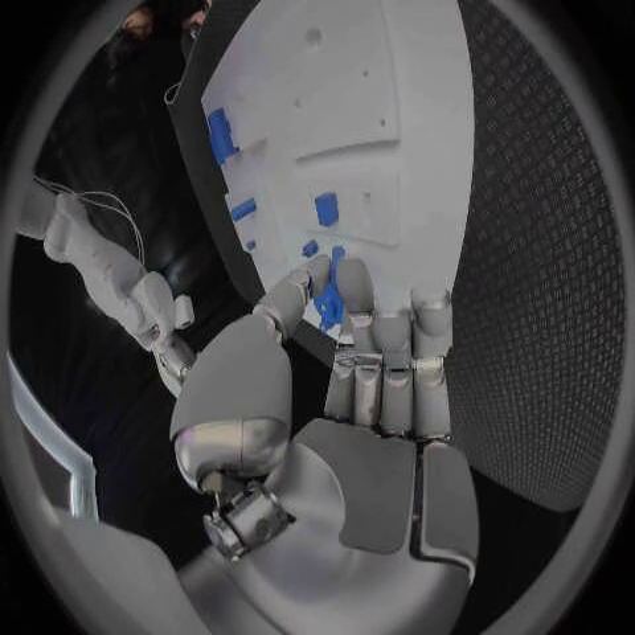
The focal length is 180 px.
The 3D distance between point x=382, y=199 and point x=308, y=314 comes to 231 millimetres.
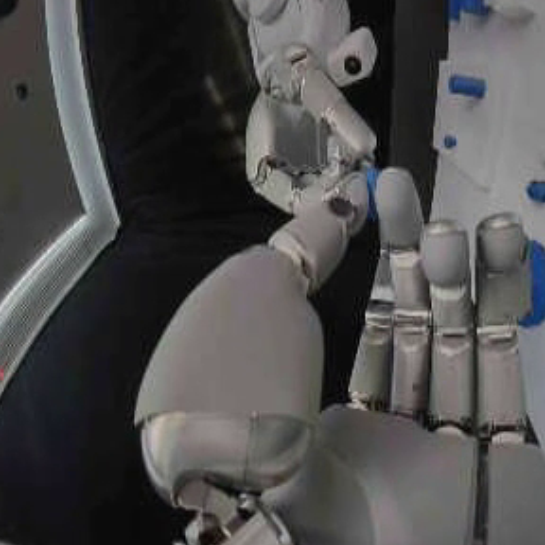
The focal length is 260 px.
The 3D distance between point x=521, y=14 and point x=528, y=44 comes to 23 millimetres.
